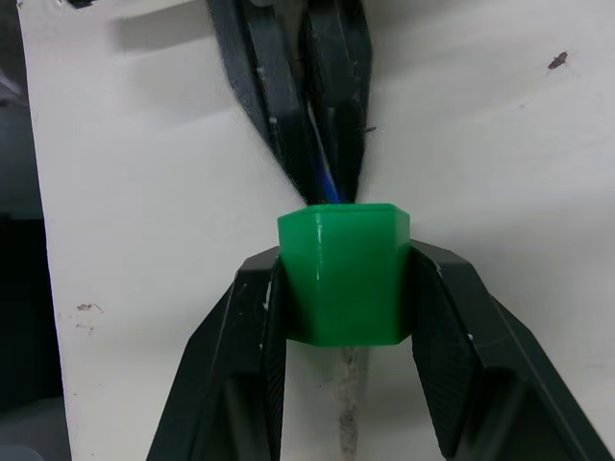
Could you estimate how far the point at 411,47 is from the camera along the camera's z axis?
11.8 centimetres

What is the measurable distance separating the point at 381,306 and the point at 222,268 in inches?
2.02

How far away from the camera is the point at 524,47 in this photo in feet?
0.384

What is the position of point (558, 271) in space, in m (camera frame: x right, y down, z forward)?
(0.068, 0.012, 0.101)

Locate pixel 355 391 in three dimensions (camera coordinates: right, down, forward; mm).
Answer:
(12, 41, 93)

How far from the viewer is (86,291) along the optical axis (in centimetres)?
11.1

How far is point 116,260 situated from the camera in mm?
112

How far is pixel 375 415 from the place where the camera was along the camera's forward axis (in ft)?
0.293

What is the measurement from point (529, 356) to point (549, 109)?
0.085 m

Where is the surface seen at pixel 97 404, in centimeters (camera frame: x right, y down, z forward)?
(-5.9, 4.9, 10.4)

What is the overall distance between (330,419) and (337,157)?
65 millimetres

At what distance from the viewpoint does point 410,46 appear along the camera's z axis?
0.389 feet

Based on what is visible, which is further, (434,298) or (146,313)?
(146,313)

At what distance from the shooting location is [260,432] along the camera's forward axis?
0.064m

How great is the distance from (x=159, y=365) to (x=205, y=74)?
9.1 centimetres

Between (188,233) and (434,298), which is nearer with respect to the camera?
(434,298)

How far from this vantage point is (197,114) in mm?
120

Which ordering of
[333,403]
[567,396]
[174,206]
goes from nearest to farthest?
[567,396]
[333,403]
[174,206]

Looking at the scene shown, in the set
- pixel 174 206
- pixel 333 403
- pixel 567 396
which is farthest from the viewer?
pixel 174 206

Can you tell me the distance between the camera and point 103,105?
12.4 cm

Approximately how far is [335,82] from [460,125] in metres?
0.043

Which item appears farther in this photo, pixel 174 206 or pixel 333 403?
pixel 174 206

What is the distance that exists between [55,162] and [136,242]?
0.040 meters
